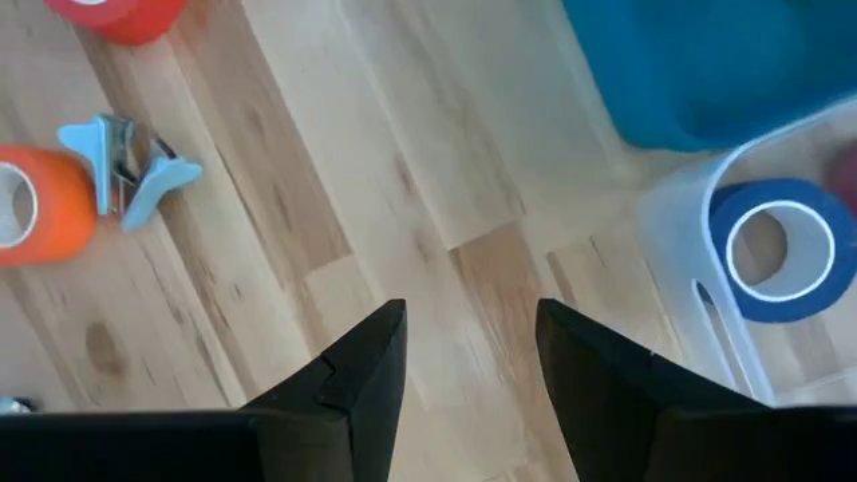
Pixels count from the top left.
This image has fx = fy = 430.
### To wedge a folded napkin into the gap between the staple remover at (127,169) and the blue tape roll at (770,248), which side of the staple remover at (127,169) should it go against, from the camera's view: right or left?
Right

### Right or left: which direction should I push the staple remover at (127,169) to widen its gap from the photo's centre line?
Left

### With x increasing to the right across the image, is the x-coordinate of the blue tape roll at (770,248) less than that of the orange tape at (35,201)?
No

